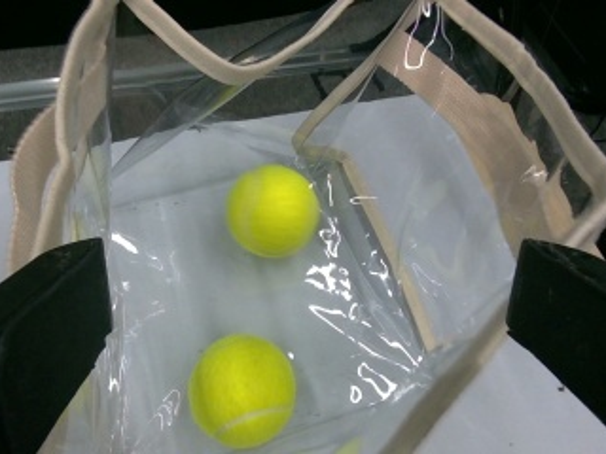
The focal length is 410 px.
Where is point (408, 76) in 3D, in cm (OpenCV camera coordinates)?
(6.9, -9.9, 27.6)

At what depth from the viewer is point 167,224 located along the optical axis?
1.087 feet

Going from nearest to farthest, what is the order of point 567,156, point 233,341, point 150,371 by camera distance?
point 567,156
point 233,341
point 150,371

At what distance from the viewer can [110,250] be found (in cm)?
31.4

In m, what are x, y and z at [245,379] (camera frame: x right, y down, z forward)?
(-0.033, 0.087, 0.234)

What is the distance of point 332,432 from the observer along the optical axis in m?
0.288

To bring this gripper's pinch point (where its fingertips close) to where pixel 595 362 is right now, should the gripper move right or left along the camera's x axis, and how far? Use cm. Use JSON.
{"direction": "right", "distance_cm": 4.9}

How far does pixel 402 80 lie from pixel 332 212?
124 mm

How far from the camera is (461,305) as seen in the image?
0.346 m

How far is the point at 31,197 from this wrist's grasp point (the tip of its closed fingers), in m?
0.120

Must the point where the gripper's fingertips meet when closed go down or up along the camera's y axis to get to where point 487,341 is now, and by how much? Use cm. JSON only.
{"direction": "down", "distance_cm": 2.5}

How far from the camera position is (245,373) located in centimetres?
23.6

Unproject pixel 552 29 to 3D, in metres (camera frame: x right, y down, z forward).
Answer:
(0.771, -0.616, 1.327)

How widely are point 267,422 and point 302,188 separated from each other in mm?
157

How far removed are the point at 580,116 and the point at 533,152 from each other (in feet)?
4.752

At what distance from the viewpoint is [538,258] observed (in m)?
0.085

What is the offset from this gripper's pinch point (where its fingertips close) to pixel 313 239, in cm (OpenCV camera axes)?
(0.7, 0.4, 23.4)

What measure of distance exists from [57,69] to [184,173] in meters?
1.091

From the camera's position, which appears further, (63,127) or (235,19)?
(235,19)

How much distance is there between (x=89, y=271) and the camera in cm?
7.5

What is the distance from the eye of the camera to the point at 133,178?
0.335 metres

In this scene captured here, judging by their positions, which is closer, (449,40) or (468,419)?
(449,40)

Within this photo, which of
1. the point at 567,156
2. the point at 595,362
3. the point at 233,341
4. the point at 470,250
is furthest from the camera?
the point at 470,250

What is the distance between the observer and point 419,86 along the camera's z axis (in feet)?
0.906

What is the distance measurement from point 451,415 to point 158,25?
31.1 cm

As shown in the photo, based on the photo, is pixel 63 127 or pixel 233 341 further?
pixel 233 341

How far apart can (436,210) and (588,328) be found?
31.2 centimetres
